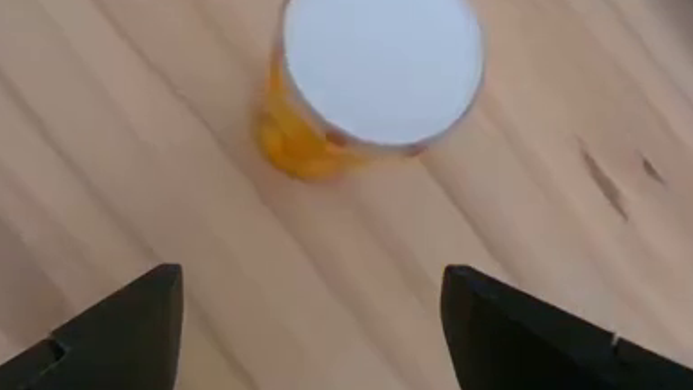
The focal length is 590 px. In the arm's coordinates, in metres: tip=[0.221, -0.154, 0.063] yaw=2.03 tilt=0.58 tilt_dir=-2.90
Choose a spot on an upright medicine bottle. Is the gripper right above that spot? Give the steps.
Upright medicine bottle: pixel (371, 58)
Going straight down, the gripper lands at: (266, 296)
Error right in the image ≈ 0.013 m
Error up in the image ≈ 0.048 m
Image right, in the arm's axes = (cos(yaw), sin(yaw)) = (cos(2.03), sin(2.03)) = (-0.443, 0.896)
Image up, in the arm's axes = (-sin(yaw), cos(yaw)) = (-0.896, -0.443)
Move = error right · image right + error up · image up = 0.013 · (-0.443, 0.896) + 0.048 · (-0.896, -0.443) = (-0.049, -0.010) m
New position = tip + move = (0.221, -0.154) + (-0.049, -0.010) = (0.172, -0.164) m
Length of the move = √((-0.049)² + (-0.010)²) = 0.050 m
Lined up (within 0.02 m)? 0.050 ≥ 0.02, so no
